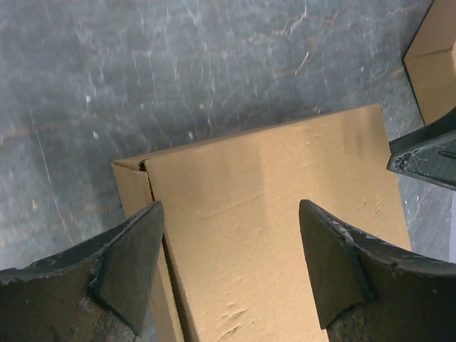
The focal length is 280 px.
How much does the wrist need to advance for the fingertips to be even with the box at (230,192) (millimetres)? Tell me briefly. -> The approach-axis offset between the TCP and the box at (230,192) is 20 mm.
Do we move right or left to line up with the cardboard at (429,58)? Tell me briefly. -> Horizontally, the cardboard at (429,58) is offset from the gripper to the right.
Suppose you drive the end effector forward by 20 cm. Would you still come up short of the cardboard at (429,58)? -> yes
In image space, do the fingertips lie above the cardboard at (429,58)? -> No.
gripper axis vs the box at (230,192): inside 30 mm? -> yes
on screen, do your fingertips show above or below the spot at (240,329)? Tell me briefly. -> The fingertips appear above the spot at (240,329) in the shot.
